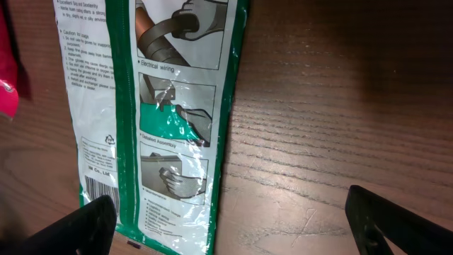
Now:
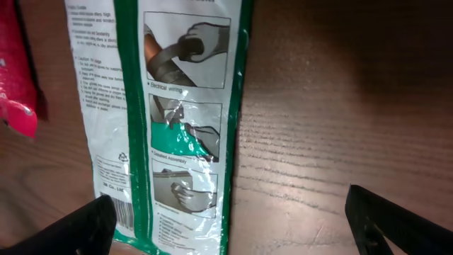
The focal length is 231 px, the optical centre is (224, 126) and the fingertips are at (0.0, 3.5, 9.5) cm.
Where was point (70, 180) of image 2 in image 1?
[53, 163]
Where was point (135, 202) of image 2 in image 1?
[121, 187]
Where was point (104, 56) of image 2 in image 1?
[91, 30]
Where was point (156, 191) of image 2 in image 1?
[143, 175]
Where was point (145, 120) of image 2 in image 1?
[134, 100]
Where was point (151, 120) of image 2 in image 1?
[140, 101]
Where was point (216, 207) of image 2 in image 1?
[205, 193]
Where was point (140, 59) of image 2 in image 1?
[130, 34]
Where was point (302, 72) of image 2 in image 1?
[301, 56]
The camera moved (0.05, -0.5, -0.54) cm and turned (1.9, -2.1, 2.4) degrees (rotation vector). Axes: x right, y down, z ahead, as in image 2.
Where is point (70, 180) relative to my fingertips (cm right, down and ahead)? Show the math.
Match in image 1: (53, 163)
Lens distortion: small
Corrected for the turn = (53, 163) rotated by (-1.9, 2.1, -2.4) degrees = (67, 177)
Parallax in x = 67 - 70 = -3 px, too small to triangulate
Depth by eye ≈ 24.5 cm
Right of the camera ≈ -16.6 cm
Down from the camera ≈ 5.8 cm
Offset = (right, down, depth) - fingertips = (-16.6, 5.8, 24.5) - (0.0, 3.5, 9.5) = (-16.6, 2.3, 15.0) cm
Between the fingers? no
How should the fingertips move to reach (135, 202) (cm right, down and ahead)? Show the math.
Match in image 1: (121, 187)
Lens distortion: small
Corrected for the turn = (121, 187) rotated by (-1.9, 2.1, -2.4) degrees = (133, 198)
Parallax in y = 198 - 202 = -4 px, too small to triangulate
Depth by eye ≈ 19.4 cm
Right of the camera = (x - centre x) × depth / focal length = (135 - 224) × 19.4 / 231 = -7.5 cm
Down from the camera = (y - centre y) × depth / focal length = (202 - 126) × 19.4 / 231 = 6.4 cm
Offset = (right, down, depth) - fingertips = (-7.5, 6.4, 19.4) - (0.0, 3.5, 9.5) = (-7.5, 2.9, 9.9) cm
Between the fingers? no
